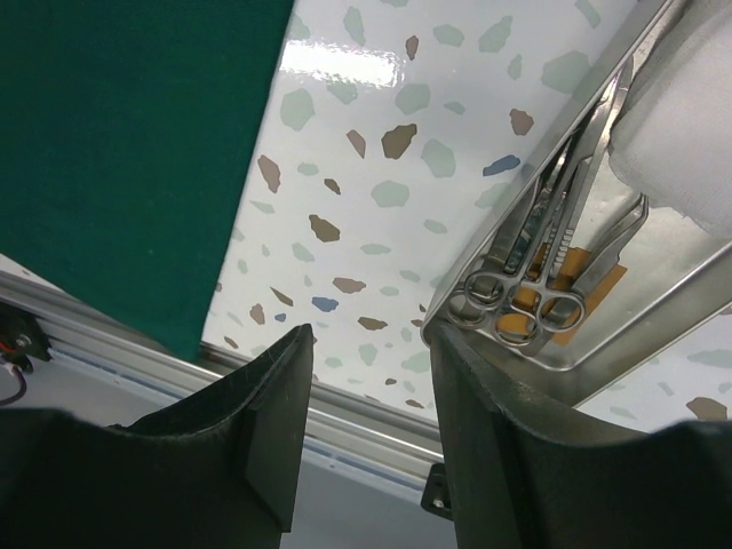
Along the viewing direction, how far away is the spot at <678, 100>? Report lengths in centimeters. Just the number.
13.7
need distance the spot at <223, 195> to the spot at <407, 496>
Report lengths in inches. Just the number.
12.0
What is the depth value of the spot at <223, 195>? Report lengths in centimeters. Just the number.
25.2
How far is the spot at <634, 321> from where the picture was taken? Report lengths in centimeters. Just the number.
21.3
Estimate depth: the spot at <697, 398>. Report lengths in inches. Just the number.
9.1
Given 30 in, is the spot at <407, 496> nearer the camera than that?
yep
